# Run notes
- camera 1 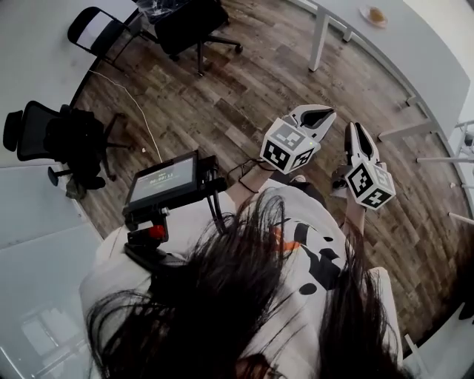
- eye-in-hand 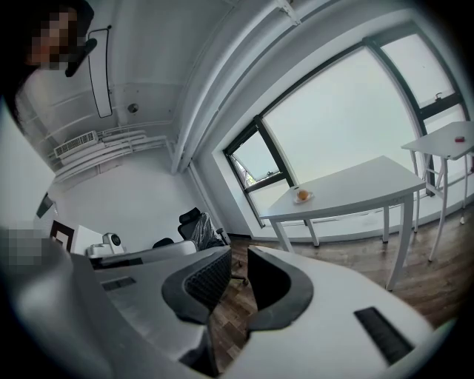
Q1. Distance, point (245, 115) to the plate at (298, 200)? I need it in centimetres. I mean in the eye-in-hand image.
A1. 116

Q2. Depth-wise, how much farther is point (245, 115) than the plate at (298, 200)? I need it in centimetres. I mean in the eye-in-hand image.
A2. 54

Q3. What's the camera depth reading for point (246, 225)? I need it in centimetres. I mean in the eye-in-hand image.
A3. 198

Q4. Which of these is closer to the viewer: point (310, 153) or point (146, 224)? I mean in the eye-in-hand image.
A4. point (310, 153)

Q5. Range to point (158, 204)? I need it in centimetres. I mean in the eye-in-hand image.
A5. 205

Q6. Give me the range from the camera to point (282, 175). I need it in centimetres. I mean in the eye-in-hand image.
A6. 143

